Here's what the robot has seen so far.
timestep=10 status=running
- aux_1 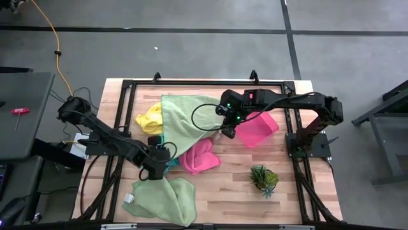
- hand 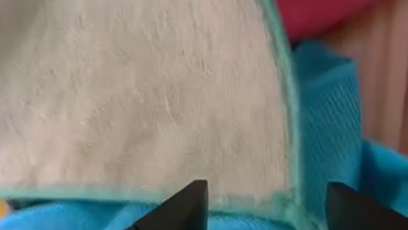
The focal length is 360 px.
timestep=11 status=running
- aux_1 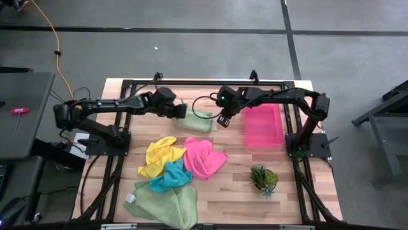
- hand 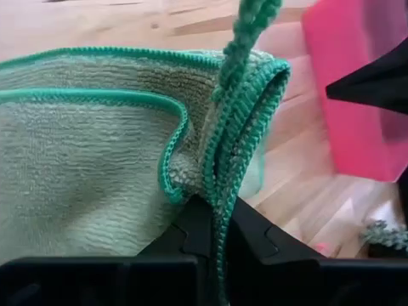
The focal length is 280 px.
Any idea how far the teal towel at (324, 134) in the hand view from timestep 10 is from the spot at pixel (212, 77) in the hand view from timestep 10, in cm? 5.2
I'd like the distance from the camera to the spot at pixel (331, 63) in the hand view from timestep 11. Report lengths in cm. 35.6
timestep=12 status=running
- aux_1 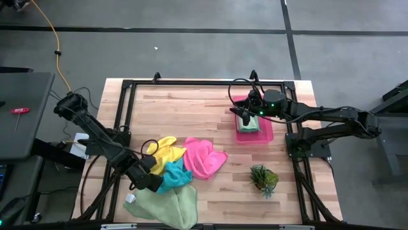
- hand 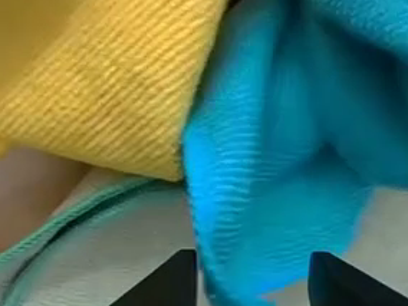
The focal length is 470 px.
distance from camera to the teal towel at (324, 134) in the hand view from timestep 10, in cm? 13.1
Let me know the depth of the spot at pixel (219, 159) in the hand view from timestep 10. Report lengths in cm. 14.1
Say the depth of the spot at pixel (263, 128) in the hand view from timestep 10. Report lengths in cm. 13.6
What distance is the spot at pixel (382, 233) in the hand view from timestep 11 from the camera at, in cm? 43.3
